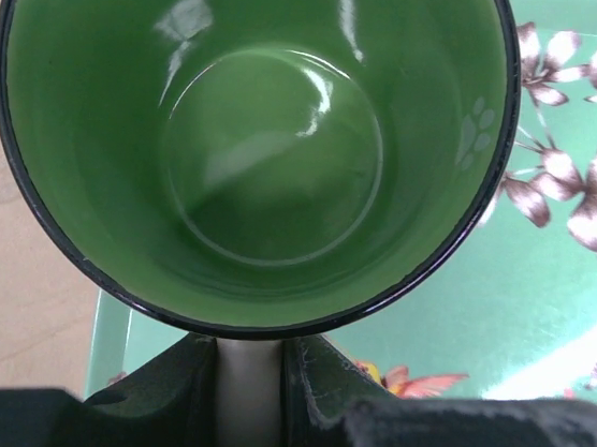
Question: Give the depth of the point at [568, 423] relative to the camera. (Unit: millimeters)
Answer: ~33 mm

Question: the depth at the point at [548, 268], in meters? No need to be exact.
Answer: ~0.22 m

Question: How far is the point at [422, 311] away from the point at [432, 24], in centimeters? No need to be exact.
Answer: ~15 cm

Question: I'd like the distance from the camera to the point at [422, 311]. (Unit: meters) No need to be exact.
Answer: ~0.22 m

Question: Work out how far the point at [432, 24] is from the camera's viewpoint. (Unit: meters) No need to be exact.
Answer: ~0.10 m

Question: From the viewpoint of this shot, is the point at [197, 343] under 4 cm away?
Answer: no

